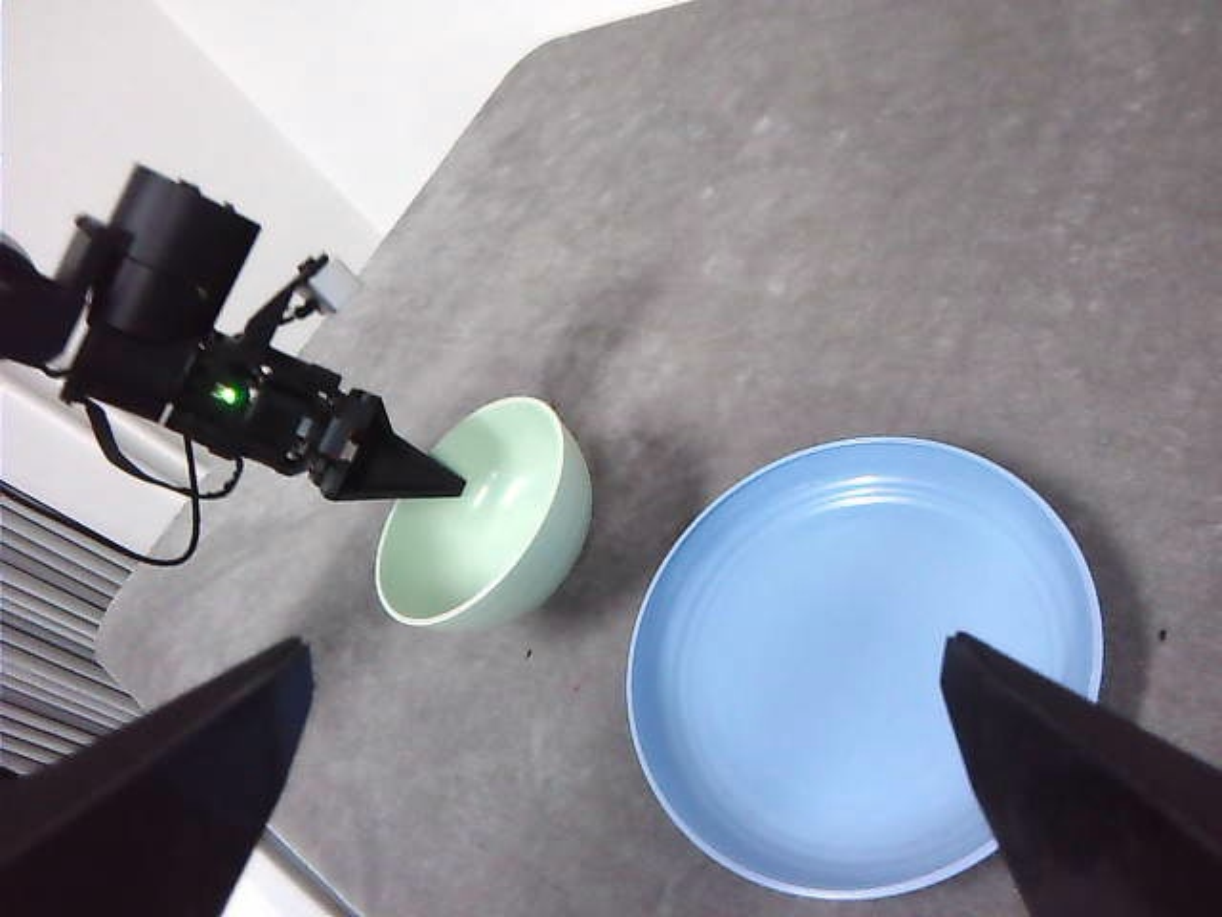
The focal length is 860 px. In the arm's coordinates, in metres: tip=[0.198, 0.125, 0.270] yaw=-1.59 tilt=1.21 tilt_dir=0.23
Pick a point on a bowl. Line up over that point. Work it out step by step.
Bowl: pixel (487, 518)
Spot straight below the gripper: below the image
Offset right in the image ≈ -0.228 m
Offset up in the image ≈ 0.265 m
Image right, in the arm's axes = (cos(yaw), sin(yaw)) = (cos(-1.59), sin(-1.59)) = (-0.019, -1.000)
Image up, in the arm's axes = (-sin(yaw), cos(yaw)) = (1.000, -0.019)
Move = offset right × image right + offset up × image up = -0.228 × (-0.019, -1.000) + 0.265 × (1.000, -0.019) = (0.269, 0.223) m
Target = tip + move = (0.198, 0.125) + (0.269, 0.223) = (0.467, 0.348) m
Length of the move = √(0.269² + 0.223²) = 0.349 m
Lined up to begin with (within 0.02 m)? 0.349 ≥ 0.02, so no
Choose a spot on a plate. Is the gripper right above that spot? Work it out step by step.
Plate: pixel (869, 660)
Spot straight below the gripper: below the image
Offset right in the image ≈ -0.030 m
Offset up in the image ≈ 0.128 m
Image right, in the arm's axes = (cos(yaw), sin(yaw)) = (cos(-1.59), sin(-1.59)) = (-0.019, -1.000)
Image up, in the arm's axes = (-sin(yaw), cos(yaw)) = (1.000, -0.019)
Move = offset right × image right + offset up × image up = -0.030 × (-0.019, -1.000) + 0.128 × (1.000, -0.019) = (0.129, 0.028) m
Target = tip + move = (0.198, 0.125) + (0.129, 0.028) = (0.327, 0.153) m
Length of the move = √(0.129² + 0.028²) = 0.132 m
Lined up (within 0.02 m)? 0.132 ≥ 0.02, so no
